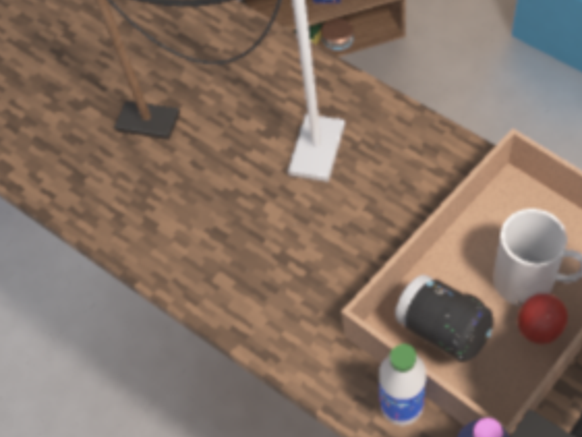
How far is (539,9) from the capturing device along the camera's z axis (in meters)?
2.167

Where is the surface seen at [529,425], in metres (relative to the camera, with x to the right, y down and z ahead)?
(0.217, 0.189, 0.771)

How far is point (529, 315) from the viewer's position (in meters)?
1.094

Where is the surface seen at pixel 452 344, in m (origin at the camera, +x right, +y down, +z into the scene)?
(0.198, 0.156, 1.057)

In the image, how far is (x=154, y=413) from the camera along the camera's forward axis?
1847 mm

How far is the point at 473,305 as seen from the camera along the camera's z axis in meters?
1.067

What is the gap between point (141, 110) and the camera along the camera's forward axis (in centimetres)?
136.9

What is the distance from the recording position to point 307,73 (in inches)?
46.89

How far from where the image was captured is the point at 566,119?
214.8cm

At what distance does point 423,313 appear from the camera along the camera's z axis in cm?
108.1

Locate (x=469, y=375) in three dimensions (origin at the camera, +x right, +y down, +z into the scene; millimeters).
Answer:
(233, 207, 1122)

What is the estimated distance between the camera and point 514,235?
3.804ft
